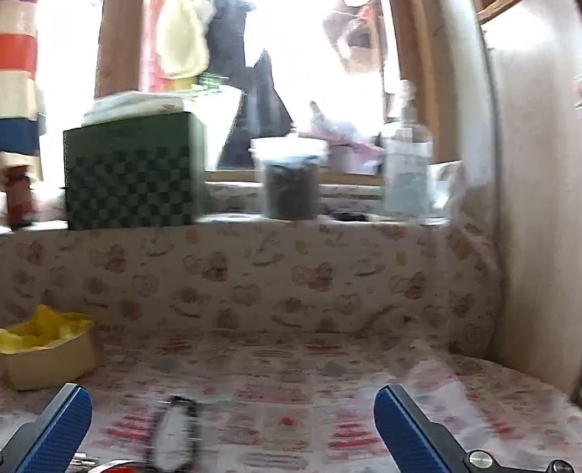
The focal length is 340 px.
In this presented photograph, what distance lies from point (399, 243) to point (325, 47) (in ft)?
3.001

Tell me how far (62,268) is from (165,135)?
9.36 inches

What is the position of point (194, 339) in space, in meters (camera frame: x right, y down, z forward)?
(-0.118, 0.127, 0.394)

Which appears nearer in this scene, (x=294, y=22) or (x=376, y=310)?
(x=376, y=310)

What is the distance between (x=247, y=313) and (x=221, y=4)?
87.5cm

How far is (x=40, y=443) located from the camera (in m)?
0.054

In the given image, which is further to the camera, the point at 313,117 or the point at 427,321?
the point at 313,117

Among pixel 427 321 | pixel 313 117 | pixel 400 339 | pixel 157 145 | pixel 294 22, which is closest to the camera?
pixel 157 145

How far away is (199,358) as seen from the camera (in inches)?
13.57

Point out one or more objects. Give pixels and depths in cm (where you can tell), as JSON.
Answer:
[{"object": "black bead necklace", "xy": [175, 435]}, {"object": "box", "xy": [46, 354], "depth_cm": 23.6}]

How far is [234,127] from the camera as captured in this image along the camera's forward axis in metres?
0.900

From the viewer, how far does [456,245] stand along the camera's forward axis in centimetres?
43.8

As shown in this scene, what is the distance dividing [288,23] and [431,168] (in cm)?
78.1

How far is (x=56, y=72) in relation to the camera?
47.1cm

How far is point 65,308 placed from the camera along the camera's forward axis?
399 millimetres

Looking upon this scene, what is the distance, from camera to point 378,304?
1.438ft

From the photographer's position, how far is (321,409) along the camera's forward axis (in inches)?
10.38

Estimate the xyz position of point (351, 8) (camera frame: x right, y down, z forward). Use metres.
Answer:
(0.267, -0.879, 1.079)
